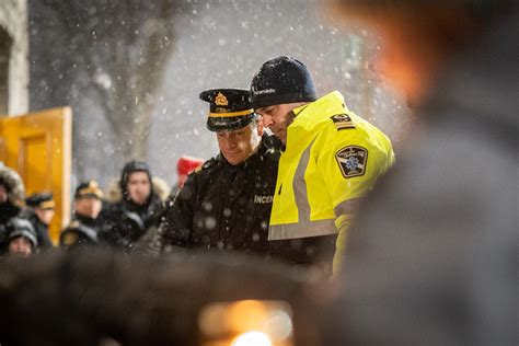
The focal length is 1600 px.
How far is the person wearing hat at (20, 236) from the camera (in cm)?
1078.1
